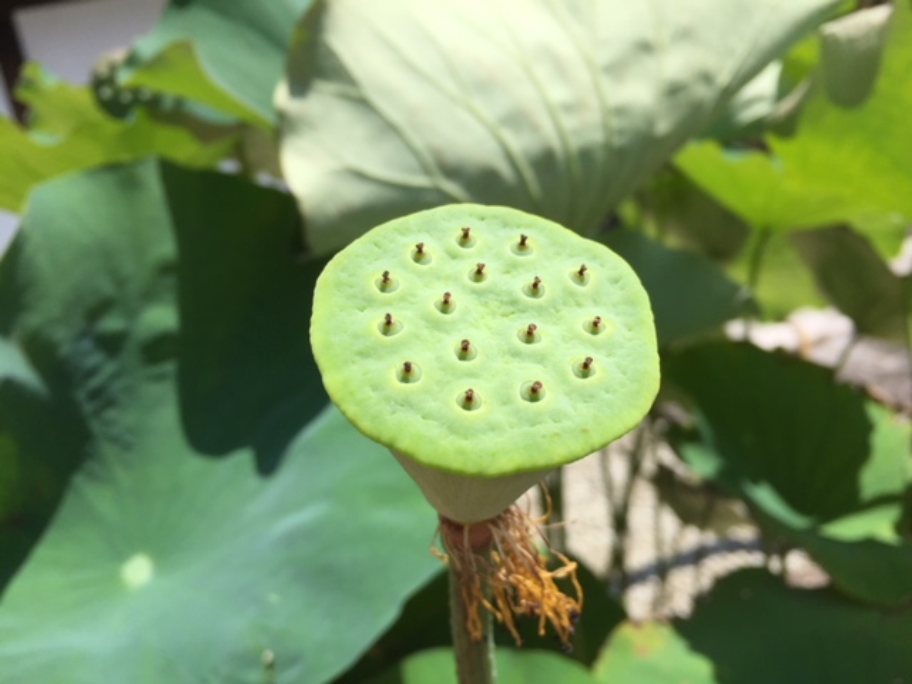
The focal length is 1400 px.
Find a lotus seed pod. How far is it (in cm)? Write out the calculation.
Position in the image: (485, 349)
Opposite edges: (311, 321), (656, 381)
Size in the image = sqrt((656 - 311)^2 + (381 - 321)^2) = 350 px
Physical size ≈ 8.7 cm
Depth = focal length * physical size / size in the image = 1400 * 8.7 / 350 = 34.8 cm
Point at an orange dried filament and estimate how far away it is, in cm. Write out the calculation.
Position in the image: (512, 576)
Opposite edges: (442, 520), (574, 626)
Size in the image = sqrt((574 - 442)^2 + (626 - 520)^2) = 169 px
Physical size ≈ 4.6 cm
Depth = focal length * physical size / size in the image = 1400 * 4.6 / 169 = 38.1 cm
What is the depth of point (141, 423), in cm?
56.9
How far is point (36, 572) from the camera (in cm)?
54.1
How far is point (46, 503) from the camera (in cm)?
55.2
